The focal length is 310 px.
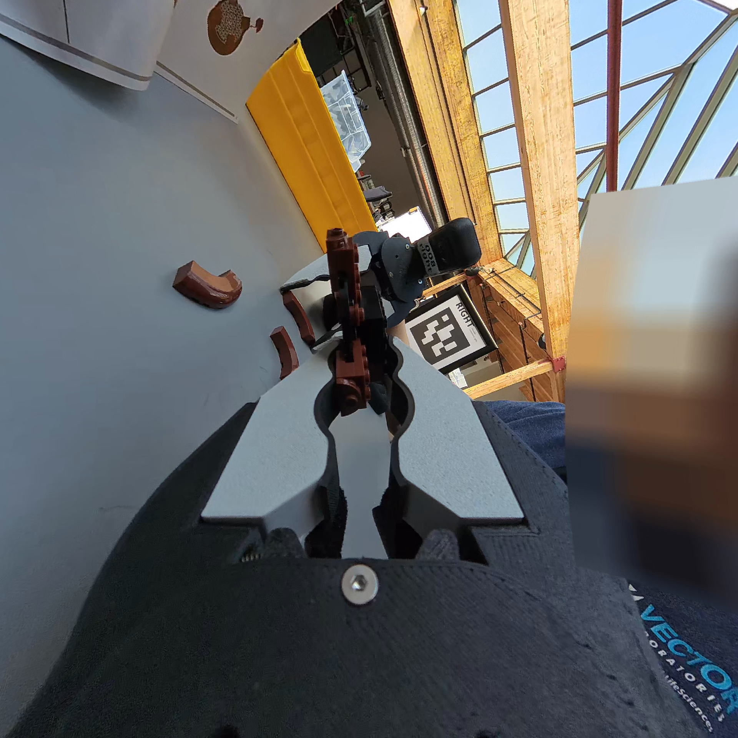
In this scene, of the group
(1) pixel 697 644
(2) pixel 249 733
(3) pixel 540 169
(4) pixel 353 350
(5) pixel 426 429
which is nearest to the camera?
(2) pixel 249 733

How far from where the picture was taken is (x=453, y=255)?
0.983 feet

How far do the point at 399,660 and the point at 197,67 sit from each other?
38.5 cm

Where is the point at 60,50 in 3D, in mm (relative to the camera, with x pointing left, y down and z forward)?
(131, -135, 132)

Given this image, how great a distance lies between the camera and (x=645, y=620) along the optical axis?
0.255 m

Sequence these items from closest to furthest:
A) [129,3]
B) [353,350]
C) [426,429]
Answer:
1. [426,429]
2. [353,350]
3. [129,3]

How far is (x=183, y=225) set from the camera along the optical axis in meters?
0.182

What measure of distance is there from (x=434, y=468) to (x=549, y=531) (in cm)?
2.5

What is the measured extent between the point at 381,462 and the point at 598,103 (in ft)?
22.123

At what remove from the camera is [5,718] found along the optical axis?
0.060 m

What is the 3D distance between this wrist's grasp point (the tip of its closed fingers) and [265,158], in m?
0.413

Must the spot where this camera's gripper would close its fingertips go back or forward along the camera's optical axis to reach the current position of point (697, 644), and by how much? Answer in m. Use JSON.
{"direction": "forward", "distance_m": 0.083}

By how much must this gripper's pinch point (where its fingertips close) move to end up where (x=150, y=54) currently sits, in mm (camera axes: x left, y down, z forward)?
(115, -152, 11)

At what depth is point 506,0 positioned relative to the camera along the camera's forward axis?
3.110 meters

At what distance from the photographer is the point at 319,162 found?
1.555 feet

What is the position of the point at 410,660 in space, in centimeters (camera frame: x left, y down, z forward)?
(-0.6, 4.0, 4.2)

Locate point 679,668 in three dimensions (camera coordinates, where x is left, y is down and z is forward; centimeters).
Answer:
(-22.9, 22.1, 22.8)

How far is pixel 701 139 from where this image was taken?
14.845 feet

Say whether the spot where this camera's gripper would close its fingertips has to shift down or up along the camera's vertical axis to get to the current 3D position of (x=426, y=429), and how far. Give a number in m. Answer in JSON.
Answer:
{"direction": "down", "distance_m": 0.031}

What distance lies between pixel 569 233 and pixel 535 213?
64.1 cm

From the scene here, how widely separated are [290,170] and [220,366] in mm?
446

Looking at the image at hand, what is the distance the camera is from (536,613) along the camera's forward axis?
0.153 ft

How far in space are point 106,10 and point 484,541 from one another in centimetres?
24.7

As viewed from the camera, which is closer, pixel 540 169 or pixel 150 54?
pixel 150 54

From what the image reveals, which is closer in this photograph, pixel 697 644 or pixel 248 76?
pixel 697 644

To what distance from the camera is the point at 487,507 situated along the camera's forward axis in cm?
6.5

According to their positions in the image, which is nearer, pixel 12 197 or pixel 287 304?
pixel 12 197
